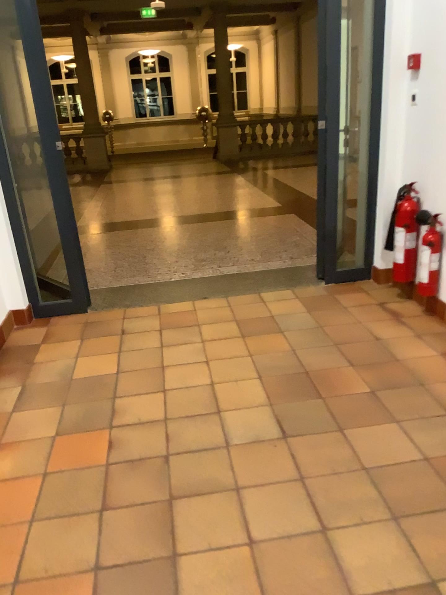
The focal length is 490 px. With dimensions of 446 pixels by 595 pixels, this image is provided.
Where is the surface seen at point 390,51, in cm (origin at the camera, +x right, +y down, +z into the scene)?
(108, -154, 316)

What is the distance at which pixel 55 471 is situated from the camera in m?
2.01

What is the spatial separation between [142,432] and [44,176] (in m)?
1.97

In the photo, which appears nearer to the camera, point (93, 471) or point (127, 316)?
point (93, 471)

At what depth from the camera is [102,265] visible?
14.9 ft

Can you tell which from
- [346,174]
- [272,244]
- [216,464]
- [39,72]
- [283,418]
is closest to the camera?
[216,464]

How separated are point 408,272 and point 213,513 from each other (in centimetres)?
227

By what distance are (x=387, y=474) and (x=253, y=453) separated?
20.8 inches

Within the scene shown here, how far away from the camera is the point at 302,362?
8.81ft

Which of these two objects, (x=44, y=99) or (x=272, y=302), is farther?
(x=272, y=302)

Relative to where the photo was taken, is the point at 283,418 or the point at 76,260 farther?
the point at 76,260

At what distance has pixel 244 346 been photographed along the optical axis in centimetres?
290

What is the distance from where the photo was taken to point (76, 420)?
91.5 inches

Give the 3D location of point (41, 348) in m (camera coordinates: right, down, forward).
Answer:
(-1.11, 0.36, 3.04)

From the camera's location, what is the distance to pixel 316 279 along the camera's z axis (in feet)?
12.5

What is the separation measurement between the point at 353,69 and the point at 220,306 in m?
2.22

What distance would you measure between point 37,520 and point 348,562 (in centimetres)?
108

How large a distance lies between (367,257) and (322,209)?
0.59 metres

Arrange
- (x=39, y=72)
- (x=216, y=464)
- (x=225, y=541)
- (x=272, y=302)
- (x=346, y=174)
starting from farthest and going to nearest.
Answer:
(x=346, y=174), (x=272, y=302), (x=39, y=72), (x=216, y=464), (x=225, y=541)

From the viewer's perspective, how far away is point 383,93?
3.29 m

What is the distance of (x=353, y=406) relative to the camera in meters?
2.28

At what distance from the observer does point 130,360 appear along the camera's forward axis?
284cm

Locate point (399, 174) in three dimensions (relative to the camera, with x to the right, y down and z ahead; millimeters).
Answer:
(1197, -786, 3312)
